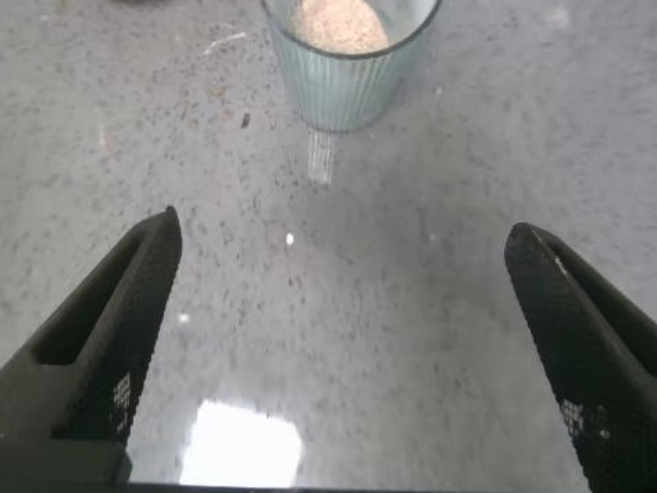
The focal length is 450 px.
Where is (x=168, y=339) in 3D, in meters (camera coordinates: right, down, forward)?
(-0.103, 0.060, 0.283)

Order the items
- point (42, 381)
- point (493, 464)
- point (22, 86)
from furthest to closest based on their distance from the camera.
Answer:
point (22, 86) → point (493, 464) → point (42, 381)

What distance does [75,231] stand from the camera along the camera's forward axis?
290 mm

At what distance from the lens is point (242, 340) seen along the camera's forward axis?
285 millimetres

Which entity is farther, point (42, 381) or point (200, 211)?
point (200, 211)

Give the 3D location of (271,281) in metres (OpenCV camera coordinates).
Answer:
(-0.037, 0.023, 0.290)

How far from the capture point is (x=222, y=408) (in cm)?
27.9

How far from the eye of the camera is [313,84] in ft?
0.76

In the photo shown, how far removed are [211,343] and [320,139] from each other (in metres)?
0.15

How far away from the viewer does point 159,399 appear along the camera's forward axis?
0.28m

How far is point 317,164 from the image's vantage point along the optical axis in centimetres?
30.1

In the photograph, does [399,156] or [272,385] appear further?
[399,156]

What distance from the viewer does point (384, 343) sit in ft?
0.94

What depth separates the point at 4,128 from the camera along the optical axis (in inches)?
11.73

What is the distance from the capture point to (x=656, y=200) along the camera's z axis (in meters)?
0.30

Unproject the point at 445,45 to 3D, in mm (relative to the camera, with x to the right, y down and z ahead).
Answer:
(80, -138, 314)

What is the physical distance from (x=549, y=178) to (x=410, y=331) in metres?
0.14

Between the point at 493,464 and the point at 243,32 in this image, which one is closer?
the point at 493,464

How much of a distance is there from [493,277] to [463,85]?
5.14 inches

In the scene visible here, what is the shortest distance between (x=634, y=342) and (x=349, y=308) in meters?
0.21

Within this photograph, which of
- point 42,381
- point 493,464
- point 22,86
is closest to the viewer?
point 42,381

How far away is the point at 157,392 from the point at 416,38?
248 millimetres

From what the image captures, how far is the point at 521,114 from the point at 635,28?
0.10m
